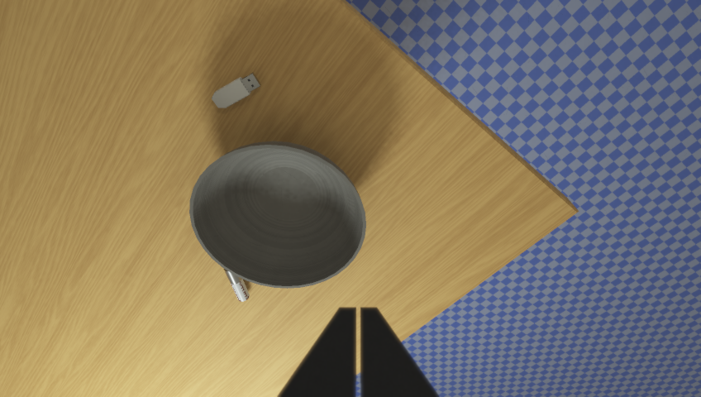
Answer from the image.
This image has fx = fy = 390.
**Question:** Compute the left/right, up/down and forward/back components of the move to the plug located at (236, 91), in the hand frame. Measure in centimetres. Format: JSON Count right and up and forward as positive.
**Answer:** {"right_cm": -10.4, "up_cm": 0.8, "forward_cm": 23.6}

**Question:** Would the hand remain short of the bowl located at (278, 215) following a 11 centimeters forward move along its axis? Format: JSON
**Answer:** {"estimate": true}

**Question:** Which side would I find the battery located at (238, 286) on relative to my fingers, left or right? Format: JSON
**Answer:** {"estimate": "left"}

